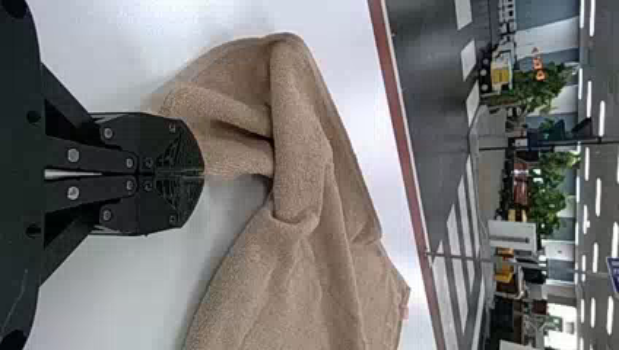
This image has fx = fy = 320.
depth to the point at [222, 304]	10.1 inches
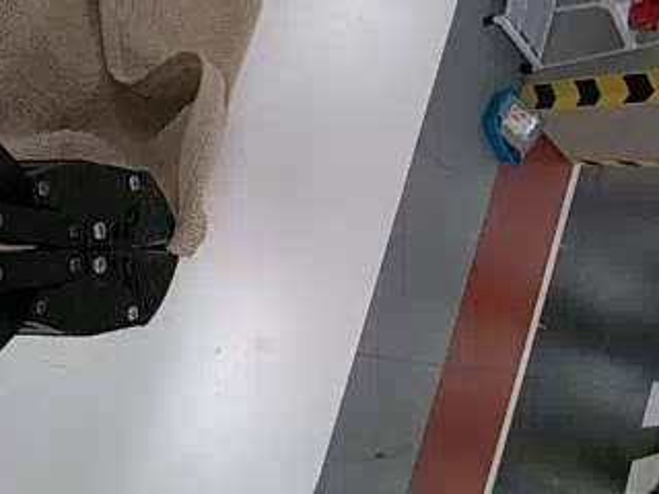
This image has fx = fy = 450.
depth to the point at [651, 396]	206.1 inches
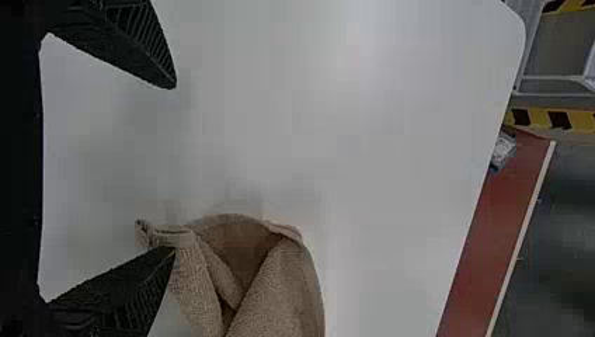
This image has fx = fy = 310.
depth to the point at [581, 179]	112.7 inches
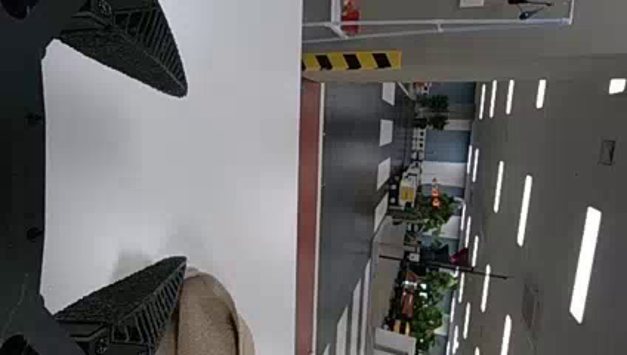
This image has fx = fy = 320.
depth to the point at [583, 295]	132.7 inches
